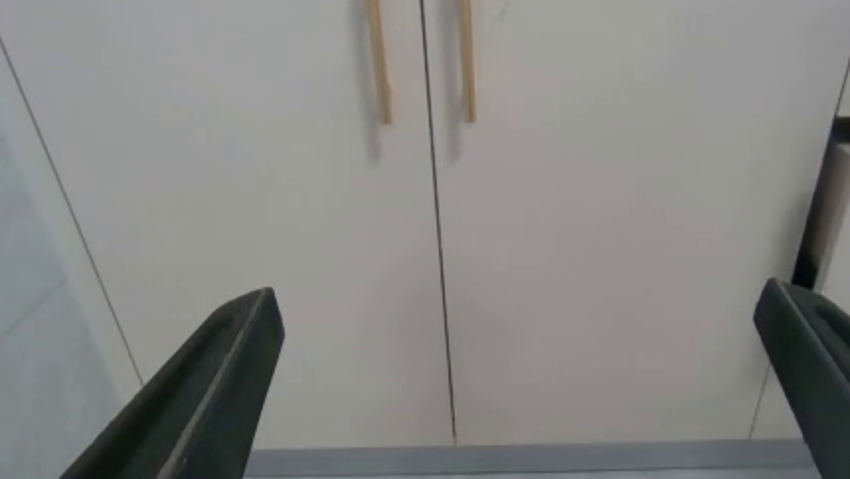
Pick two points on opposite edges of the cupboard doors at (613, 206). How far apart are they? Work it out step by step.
Actual span: about 39.7 cm
Edges: (439, 206), (805, 206)
Apparent span = 805 - 439 = 366 px
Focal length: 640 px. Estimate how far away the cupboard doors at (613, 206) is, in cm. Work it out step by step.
Distance = focal length * actual span / apparent span = 640 * 39.7 / 366 = 69.4 cm
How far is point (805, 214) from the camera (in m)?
0.694
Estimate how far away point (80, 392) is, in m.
0.750
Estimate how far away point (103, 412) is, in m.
0.801
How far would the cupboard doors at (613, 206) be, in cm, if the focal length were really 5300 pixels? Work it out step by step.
Distance = focal length * actual span / apparent span = 5300 * 39.7 / 366 = 574.9 cm
